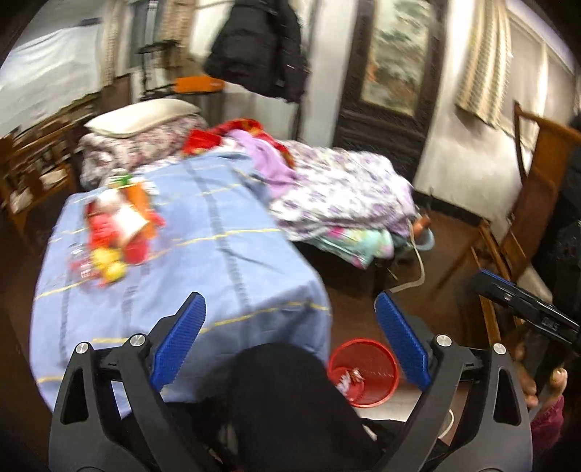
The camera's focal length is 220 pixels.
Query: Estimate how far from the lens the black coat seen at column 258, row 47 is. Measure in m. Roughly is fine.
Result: About 0.73 m.
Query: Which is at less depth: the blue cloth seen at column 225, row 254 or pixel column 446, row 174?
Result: The blue cloth seen at column 225, row 254.
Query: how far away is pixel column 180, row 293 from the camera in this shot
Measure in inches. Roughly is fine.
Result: About 10 in.
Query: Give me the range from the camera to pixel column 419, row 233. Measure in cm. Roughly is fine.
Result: About 98 cm.
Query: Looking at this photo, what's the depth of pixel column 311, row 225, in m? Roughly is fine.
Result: About 0.73 m.
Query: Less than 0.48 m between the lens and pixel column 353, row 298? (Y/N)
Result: N.
